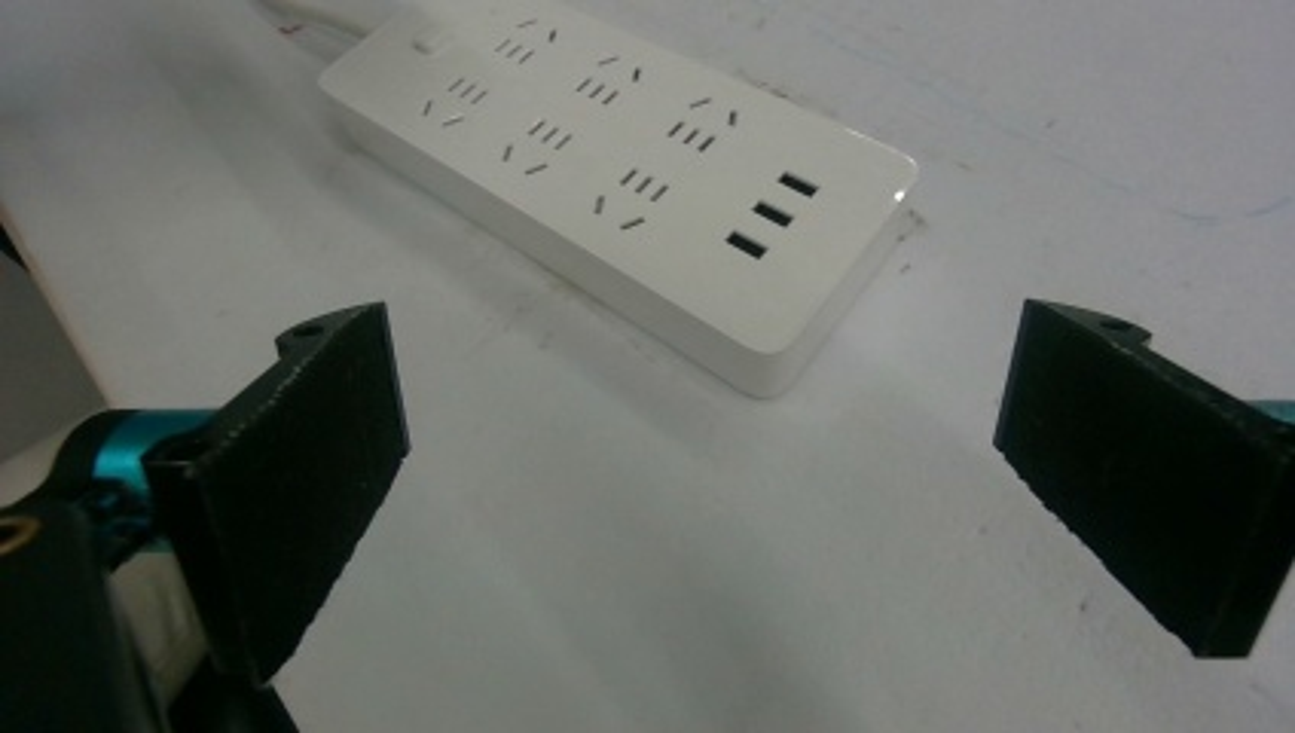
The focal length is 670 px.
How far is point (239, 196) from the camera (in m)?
0.27
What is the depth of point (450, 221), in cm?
25.4
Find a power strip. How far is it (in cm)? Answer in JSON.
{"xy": [704, 203], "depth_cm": 20.5}
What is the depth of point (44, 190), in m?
0.29
